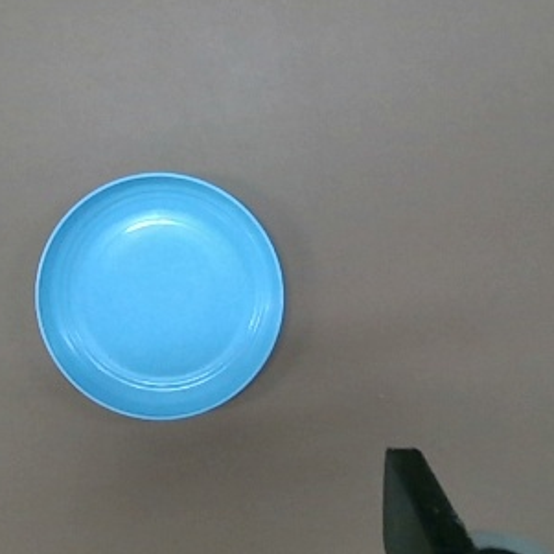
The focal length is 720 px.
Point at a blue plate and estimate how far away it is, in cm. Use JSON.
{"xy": [161, 288], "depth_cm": 58.5}
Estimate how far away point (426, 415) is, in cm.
58.9
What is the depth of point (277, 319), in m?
0.567
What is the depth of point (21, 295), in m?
0.593
